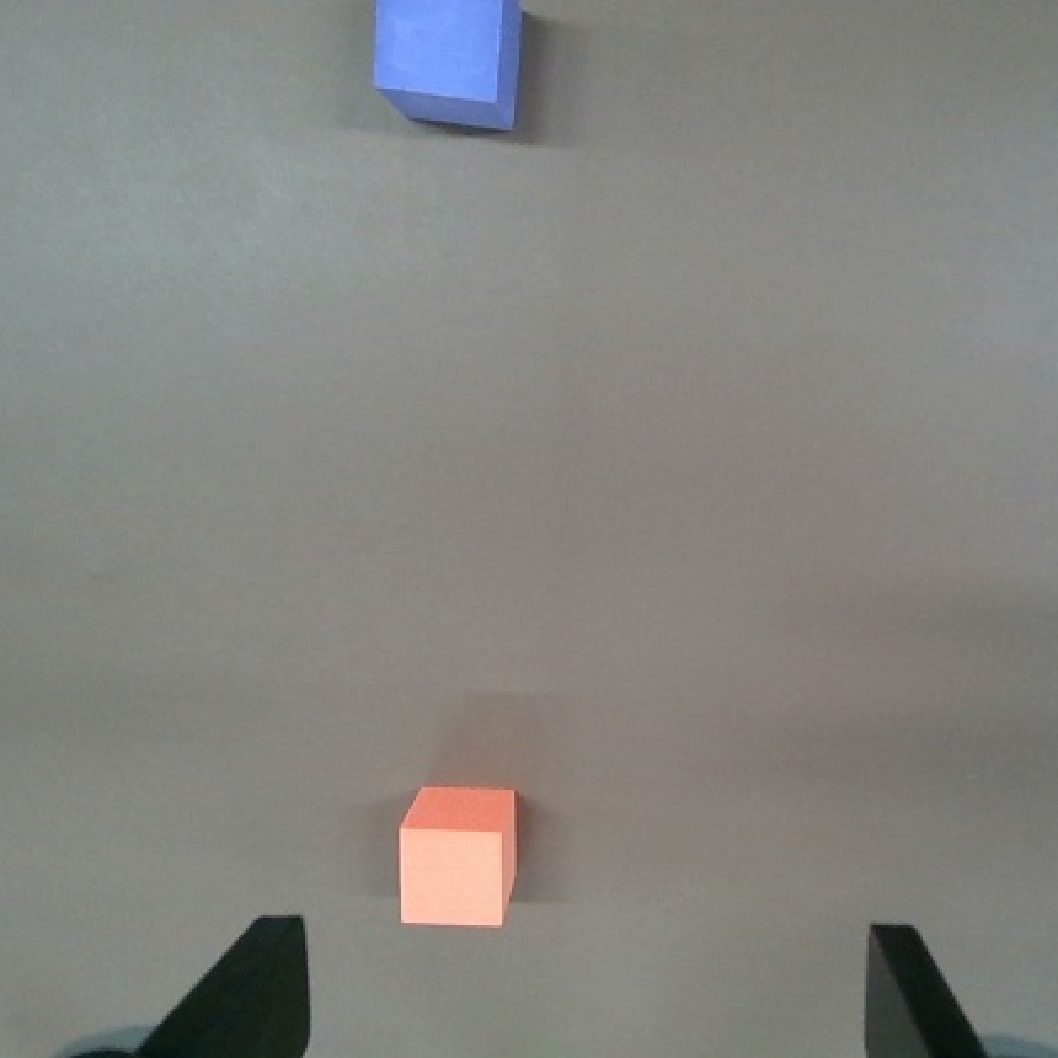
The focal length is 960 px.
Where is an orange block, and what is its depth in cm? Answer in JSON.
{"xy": [458, 855], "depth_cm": 56.5}
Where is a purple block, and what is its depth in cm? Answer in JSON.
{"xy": [446, 52], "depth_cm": 45.8}
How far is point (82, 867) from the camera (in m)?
0.624
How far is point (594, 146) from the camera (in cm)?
52.2
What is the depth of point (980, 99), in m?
0.518
